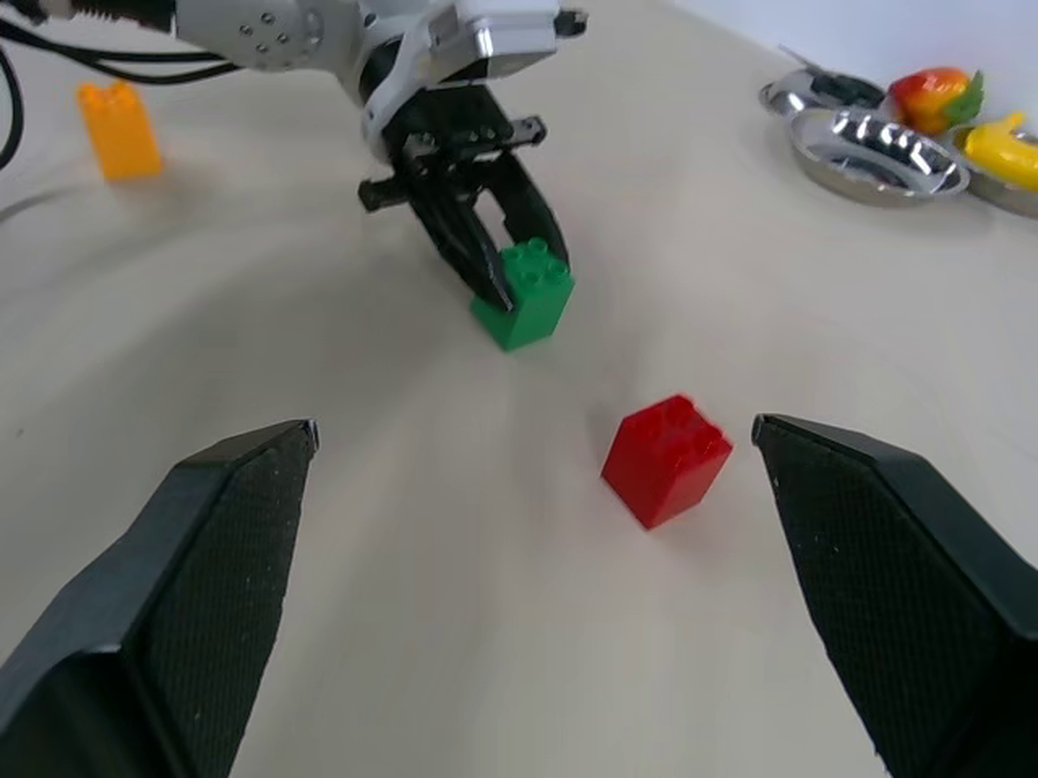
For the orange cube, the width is 1.2 in.
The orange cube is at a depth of 13.0 in.
